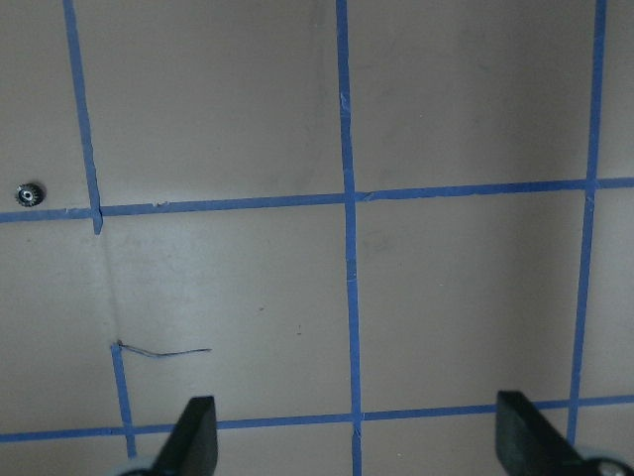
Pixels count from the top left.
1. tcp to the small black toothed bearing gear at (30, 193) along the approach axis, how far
Around 0.283 m
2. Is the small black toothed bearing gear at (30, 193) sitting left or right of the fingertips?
Left
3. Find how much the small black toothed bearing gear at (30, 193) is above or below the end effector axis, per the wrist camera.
Up: 0.072 m
